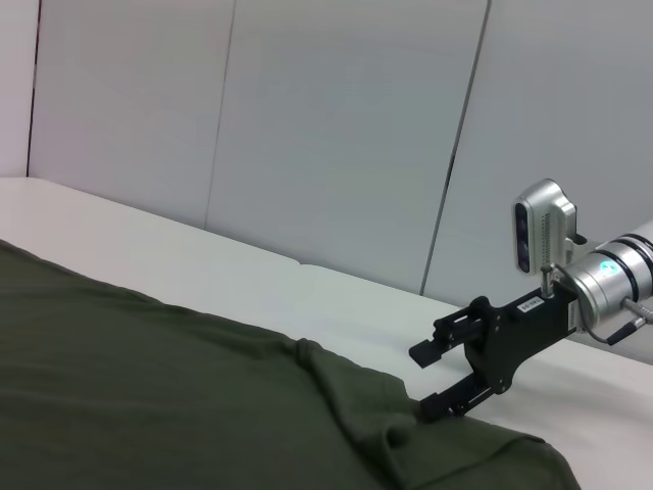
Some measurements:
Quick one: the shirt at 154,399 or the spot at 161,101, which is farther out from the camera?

the spot at 161,101

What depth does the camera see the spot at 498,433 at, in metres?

0.50 metres

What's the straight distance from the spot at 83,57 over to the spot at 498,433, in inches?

37 inches

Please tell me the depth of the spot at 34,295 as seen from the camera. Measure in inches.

25 inches

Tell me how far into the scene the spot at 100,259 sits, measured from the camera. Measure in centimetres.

78 centimetres

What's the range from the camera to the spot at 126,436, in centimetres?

42 centimetres

